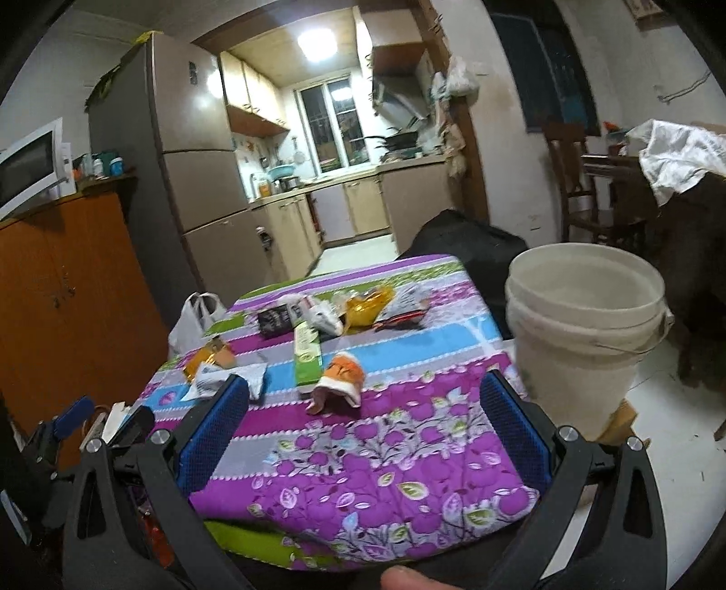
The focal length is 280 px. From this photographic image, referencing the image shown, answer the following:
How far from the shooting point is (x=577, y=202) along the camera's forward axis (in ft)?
4.363

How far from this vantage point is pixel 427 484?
0.606 ft

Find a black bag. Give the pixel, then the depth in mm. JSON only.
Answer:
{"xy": [458, 240], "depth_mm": 1363}

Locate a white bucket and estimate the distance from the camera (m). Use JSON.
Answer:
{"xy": [586, 327], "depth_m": 0.221}

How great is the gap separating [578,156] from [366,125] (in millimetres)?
2806

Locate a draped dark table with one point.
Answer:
[688,227]

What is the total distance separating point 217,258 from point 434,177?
1364 millimetres

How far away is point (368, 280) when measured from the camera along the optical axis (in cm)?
61.1

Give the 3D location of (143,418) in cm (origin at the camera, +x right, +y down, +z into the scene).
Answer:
(-14.4, 7.7, 12.4)

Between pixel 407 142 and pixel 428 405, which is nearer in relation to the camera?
pixel 428 405

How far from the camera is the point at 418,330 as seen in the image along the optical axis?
1.285 feet

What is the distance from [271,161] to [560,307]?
12.325ft

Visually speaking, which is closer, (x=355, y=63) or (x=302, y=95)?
(x=355, y=63)

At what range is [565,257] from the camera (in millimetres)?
385

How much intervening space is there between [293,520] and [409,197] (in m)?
1.784

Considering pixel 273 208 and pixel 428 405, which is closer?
pixel 428 405

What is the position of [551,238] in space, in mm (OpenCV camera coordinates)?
(1211, -397, 1479)

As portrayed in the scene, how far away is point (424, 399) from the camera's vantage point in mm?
273

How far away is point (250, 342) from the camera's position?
18.79 inches

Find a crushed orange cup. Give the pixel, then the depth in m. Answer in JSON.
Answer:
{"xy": [342, 376], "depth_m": 0.288}

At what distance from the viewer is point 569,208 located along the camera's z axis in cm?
134.1
